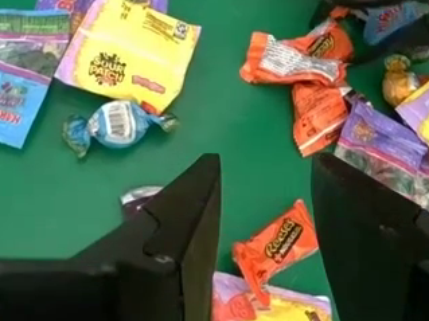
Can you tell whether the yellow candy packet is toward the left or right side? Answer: left
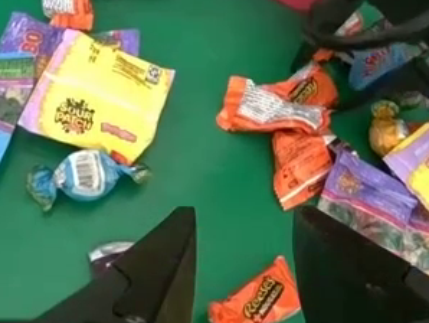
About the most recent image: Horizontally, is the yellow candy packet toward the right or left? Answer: left
